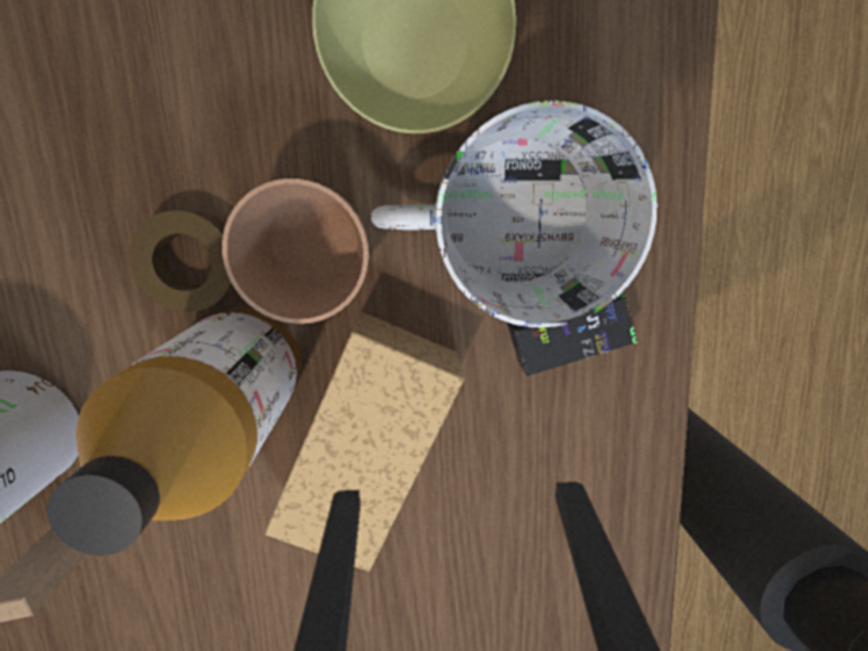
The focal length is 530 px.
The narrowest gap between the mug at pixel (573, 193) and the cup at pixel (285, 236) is 0.5 cm.
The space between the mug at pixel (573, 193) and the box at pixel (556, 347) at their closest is 1.6 cm.
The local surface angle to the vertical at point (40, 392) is 0°.
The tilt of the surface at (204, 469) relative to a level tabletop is 56°.
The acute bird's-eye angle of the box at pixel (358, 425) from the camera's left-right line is 65°.
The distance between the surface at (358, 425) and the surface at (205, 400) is 9.6 cm.
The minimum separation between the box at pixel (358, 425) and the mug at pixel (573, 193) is 4.3 cm.
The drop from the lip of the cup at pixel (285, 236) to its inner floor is 5.1 cm.
